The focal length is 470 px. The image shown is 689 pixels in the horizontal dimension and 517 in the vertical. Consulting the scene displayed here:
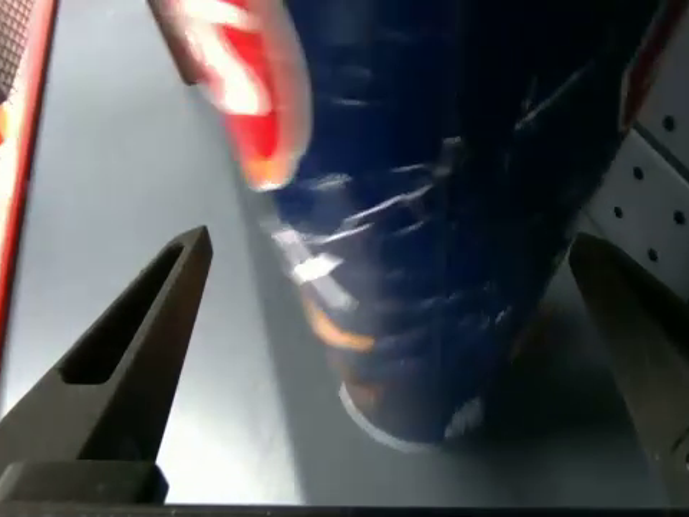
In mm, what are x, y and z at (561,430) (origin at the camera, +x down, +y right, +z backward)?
(71, 90, -189)

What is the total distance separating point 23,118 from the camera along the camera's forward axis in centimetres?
36.9

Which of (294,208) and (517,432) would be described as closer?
(294,208)

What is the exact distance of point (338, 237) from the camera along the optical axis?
77mm

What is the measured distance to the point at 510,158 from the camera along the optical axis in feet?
0.202

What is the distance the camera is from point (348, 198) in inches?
2.67

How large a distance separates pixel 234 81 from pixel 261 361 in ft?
0.596

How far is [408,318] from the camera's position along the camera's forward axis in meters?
0.092

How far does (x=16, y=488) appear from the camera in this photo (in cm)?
6.0

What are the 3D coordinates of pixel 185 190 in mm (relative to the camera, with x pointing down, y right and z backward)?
(-44, -101, -304)

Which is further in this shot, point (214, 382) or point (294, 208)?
point (214, 382)

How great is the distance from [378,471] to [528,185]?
6.25 inches

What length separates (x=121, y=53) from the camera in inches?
16.35

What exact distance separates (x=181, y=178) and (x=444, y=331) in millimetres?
258

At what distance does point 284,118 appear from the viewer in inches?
2.41

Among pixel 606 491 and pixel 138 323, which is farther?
pixel 606 491

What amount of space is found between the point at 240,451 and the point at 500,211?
0.579 ft

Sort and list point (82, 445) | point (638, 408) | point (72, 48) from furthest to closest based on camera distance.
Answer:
1. point (72, 48)
2. point (638, 408)
3. point (82, 445)

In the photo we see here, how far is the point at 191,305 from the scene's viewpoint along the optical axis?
0.363 ft

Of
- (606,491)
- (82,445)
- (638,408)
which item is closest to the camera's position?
(82,445)

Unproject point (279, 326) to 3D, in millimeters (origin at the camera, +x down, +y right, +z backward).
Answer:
(34, -32, -237)

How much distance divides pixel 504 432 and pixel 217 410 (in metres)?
0.127

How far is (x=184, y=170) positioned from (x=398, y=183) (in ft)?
0.924
